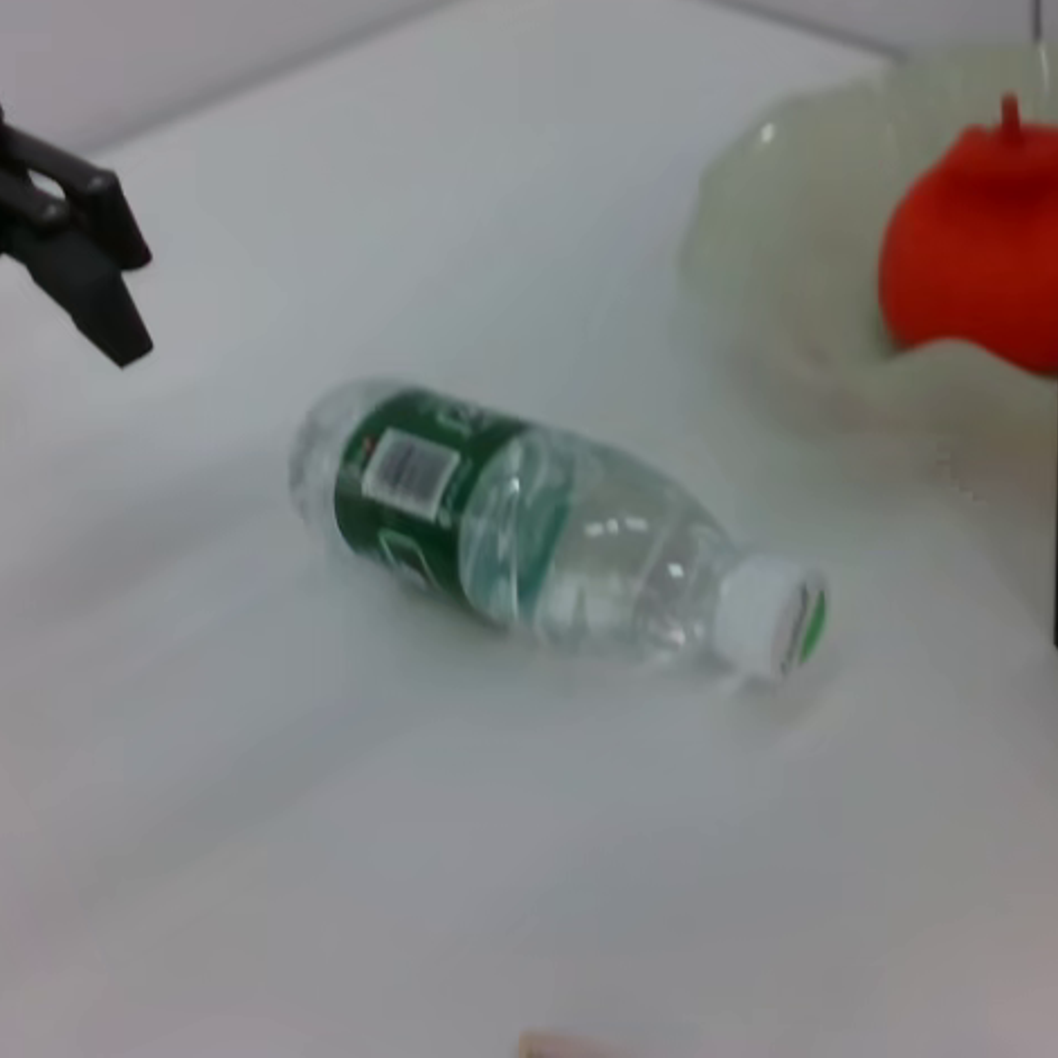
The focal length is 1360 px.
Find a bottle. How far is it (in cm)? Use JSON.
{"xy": [535, 531], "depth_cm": 37.8}
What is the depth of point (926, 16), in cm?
63.4
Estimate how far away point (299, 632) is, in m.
0.437
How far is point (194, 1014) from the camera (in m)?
0.337
